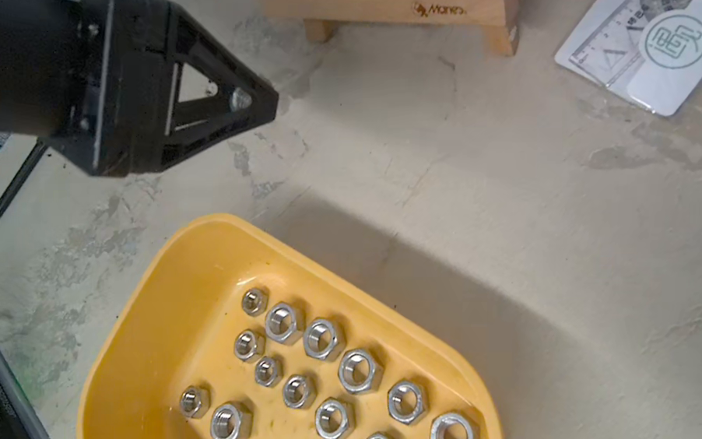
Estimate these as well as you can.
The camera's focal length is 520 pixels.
The estimated depth of pixel (x=289, y=13) from the camera is 40.0 centimetres.
As the crow flies, pixel (x=289, y=13) to pixel (x=461, y=26) is 12.7 centimetres.
For pixel (x=601, y=258) versus pixel (x=471, y=81), closer to the camera is pixel (x=601, y=258).
The photo places pixel (x=461, y=26) at a depth of 38.3 centimetres.
